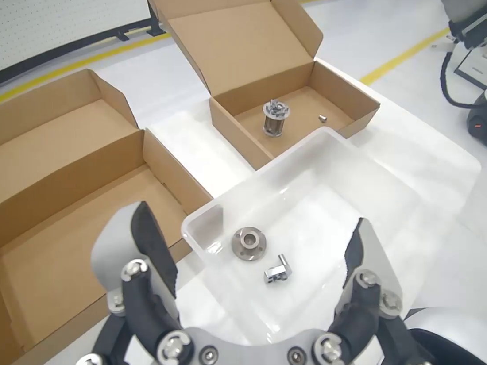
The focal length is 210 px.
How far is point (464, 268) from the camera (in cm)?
94.4
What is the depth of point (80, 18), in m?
1.318
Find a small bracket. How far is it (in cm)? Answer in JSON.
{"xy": [278, 272], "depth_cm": 31.4}
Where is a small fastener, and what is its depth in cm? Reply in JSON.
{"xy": [322, 117], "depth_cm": 50.3}
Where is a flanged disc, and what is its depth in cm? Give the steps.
Position in the image: (250, 243)
Opposite edges: (231, 243), (266, 243)
Apparent size = 266 - 231 = 35 px
Real size ≈ 5.7 cm
Depth = focal length · real size / apparent size = 210 · 5.7 / 35 = 34.2 cm
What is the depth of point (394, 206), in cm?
33.9
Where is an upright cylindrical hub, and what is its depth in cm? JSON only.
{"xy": [275, 118], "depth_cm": 41.9}
